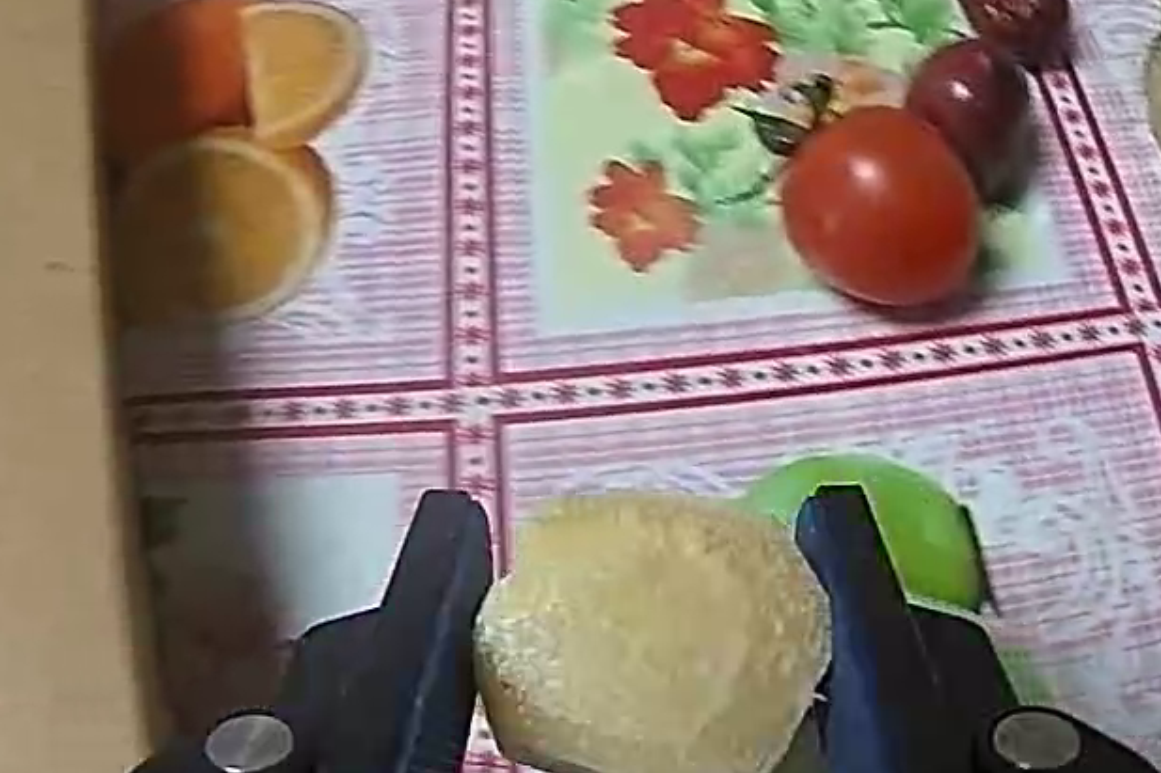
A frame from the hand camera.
Query: Should a centred tool travel away from or towards the right side of the frame to grab the ripe tomato at <879, 207>?
Result: Towards.
Query: After releasing the pale yellow peeled fruit chunk at <650, 632>, which way in the camera image should the wrist move to get to the ripe tomato at <879, 207>, left or right?
Result: Right.
Query: Suppose a lens blur is added that grows stronger with distance from the camera. Which of the pale yellow peeled fruit chunk at <650, 632> or the ripe tomato at <879, 207> would be more blurred?
Result: The ripe tomato.
Query: If this were one lens of a stereo pair, which would show the larger disparity between left and right images: the pale yellow peeled fruit chunk at <650, 632> or the ripe tomato at <879, 207>?
Result: The pale yellow peeled fruit chunk.
